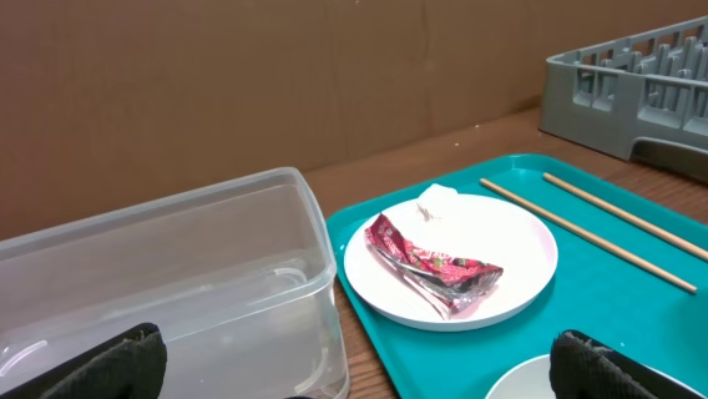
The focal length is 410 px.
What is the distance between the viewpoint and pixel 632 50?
622mm

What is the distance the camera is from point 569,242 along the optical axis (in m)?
0.371

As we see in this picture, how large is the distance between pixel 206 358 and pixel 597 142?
52.7 cm

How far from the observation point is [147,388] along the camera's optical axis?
0.290ft

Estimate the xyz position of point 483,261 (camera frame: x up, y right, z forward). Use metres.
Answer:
(-0.056, 0.117, 0.364)

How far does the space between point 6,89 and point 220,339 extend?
0.475 metres

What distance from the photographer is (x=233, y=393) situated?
24.5 centimetres

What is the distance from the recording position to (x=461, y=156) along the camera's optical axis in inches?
22.93

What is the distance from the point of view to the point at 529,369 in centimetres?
21.6

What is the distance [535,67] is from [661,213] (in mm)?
389

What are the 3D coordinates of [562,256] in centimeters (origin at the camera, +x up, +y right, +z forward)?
(-5.1, 18.7, 35.7)

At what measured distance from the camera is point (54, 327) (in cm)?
37.5

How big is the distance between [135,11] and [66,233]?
0.287 m

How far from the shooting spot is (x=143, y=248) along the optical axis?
1.221 ft

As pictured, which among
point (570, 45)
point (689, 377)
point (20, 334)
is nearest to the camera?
point (689, 377)

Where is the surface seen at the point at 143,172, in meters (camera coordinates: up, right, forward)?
(0.037, -0.291, 0.565)

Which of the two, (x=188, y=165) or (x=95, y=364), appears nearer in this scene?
(x=95, y=364)

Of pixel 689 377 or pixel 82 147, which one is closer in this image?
pixel 689 377

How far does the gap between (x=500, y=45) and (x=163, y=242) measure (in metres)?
0.566

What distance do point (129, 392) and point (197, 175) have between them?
54.1 cm

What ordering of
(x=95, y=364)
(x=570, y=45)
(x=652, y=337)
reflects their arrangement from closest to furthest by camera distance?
(x=95, y=364), (x=652, y=337), (x=570, y=45)

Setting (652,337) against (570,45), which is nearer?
(652,337)

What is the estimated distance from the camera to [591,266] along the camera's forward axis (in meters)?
0.341
